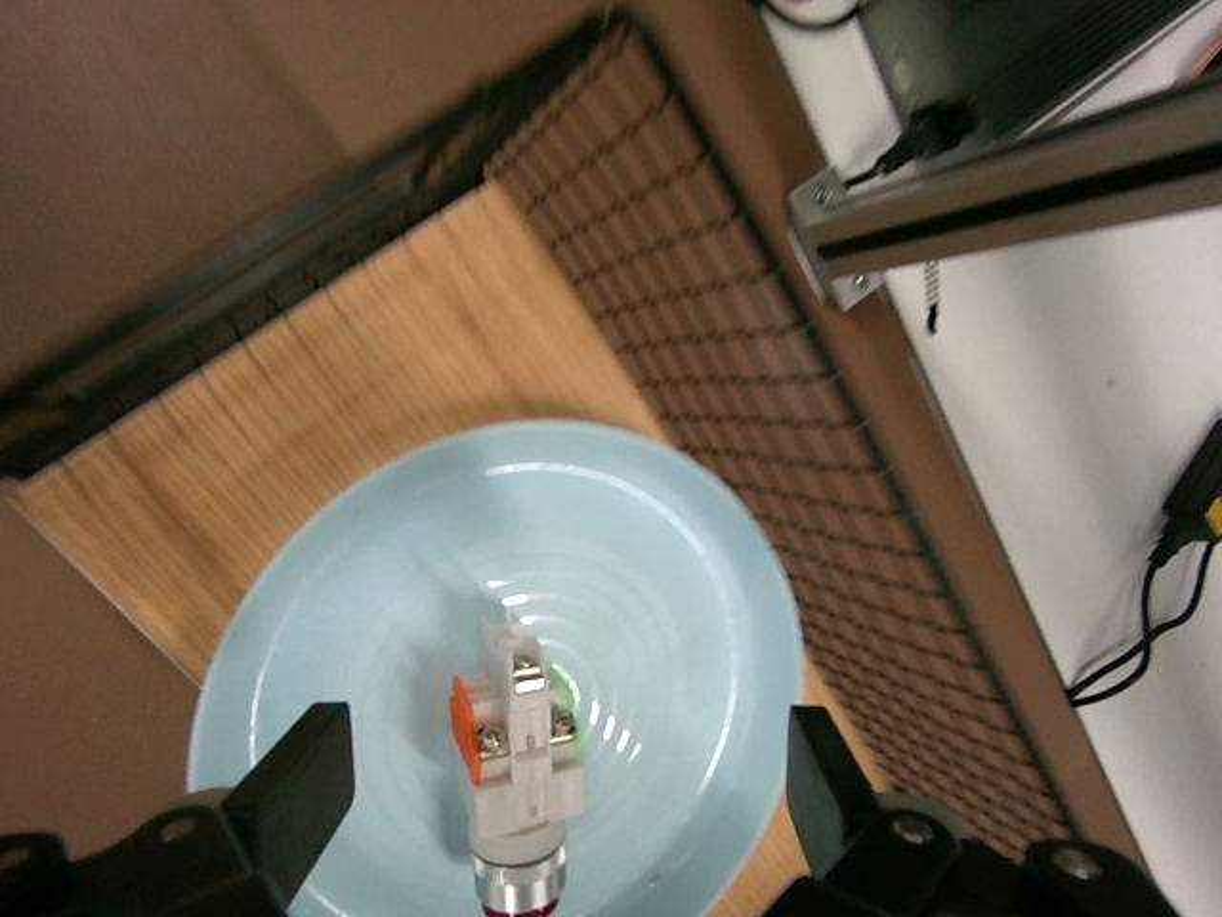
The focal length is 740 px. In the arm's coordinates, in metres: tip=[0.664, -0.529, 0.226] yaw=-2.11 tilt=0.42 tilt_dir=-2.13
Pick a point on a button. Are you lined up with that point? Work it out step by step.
Button: at (522, 736)
Spot straight below the gripper: (519, 684)
Offset right in the image ~ 0.000 m
Offset up in the image ~ -0.013 m
Image right, in the arm's axes = (cos(yaw), sin(yaw)) = (cos(-2.11), sin(-2.11)) = (-0.513, -0.858)
Image up, in the arm's axes = (-sin(yaw), cos(yaw)) = (0.858, -0.513)
Move = offset right * image right + offset up * image up = 0.000 * (-0.513, -0.858) + (-0.013) * (0.858, -0.513) = (-0.011, 0.007) m
Target = tip + move = (0.664, -0.529) + (-0.011, 0.007) = (0.653, -0.522) m
Length of the move = sqrt((-0.011)**2 + 0.007**2) = 0.013 m
Lined up (within 0.02 m)? 0.013 < 0.02, so yes
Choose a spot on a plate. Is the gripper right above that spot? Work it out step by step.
Plate: at (631, 535)
Spot straight below the gripper: (519, 684)
Offset right in the image ~ 0.046 m
Offset up in the image ~ 0.032 m
Image right, in the arm's axes = (cos(yaw), sin(yaw)) = (cos(-2.11), sin(-2.11)) = (-0.513, -0.858)
Image up, in the arm's axes = (-sin(yaw), cos(yaw)) = (0.858, -0.513)
Move = offset right * image right + offset up * image up = 0.046 * (-0.513, -0.858) + 0.032 * (0.858, -0.513) = (0.004, -0.056) m
Target = tip + move = (0.664, -0.529) + (0.004, -0.056) = (0.668, -0.585) m
Length of the move = sqrt(0.004**2 + (-0.056)**2) = 0.056 m
Lined up (within 0.02 m)? 0.056 >= 0.02, so no
